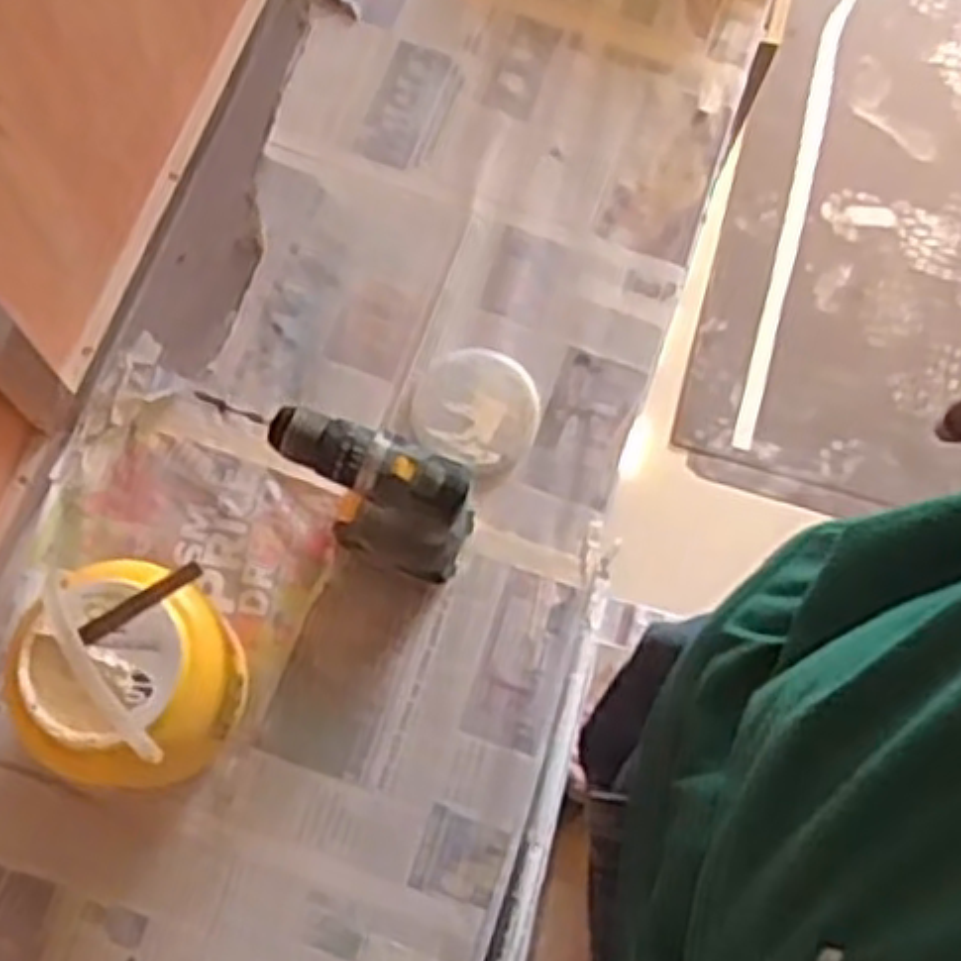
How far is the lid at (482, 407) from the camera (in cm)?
117.9
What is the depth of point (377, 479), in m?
1.004
